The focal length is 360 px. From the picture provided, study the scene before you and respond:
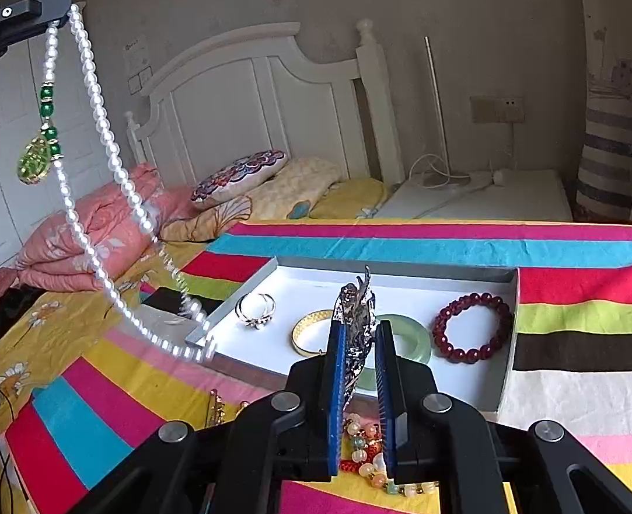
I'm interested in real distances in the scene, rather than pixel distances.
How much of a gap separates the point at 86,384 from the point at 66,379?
51 millimetres

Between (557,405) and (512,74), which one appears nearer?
(557,405)

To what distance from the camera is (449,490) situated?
5.3 centimetres

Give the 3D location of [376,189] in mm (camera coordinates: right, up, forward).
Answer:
(195, 220, 1150)

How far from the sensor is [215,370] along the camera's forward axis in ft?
1.101

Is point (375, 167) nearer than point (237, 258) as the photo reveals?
No

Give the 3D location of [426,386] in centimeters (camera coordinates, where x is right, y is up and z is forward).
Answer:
(2.8, -3.5, 8.8)

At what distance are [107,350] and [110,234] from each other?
0.823 metres

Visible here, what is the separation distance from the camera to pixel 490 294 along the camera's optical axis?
12.31 inches

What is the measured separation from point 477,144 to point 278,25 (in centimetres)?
82.9

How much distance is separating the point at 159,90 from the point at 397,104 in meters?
1.218

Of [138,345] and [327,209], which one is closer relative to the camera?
[138,345]

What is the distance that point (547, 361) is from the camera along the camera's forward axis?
23.4 cm

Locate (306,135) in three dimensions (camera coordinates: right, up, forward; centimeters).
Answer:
(-4.2, 45.5, 130.7)

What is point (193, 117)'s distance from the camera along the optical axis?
5.069 feet

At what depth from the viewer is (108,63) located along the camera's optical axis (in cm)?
175.7

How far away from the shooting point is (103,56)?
1753mm

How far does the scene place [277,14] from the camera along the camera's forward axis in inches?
44.74

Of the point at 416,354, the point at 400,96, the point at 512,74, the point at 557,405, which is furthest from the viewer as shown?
the point at 400,96

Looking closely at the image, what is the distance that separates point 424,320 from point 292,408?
10.60 inches

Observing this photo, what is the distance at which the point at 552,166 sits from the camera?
943 mm

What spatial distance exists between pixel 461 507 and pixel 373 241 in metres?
0.459

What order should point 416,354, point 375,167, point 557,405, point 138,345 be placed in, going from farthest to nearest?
point 375,167
point 138,345
point 416,354
point 557,405
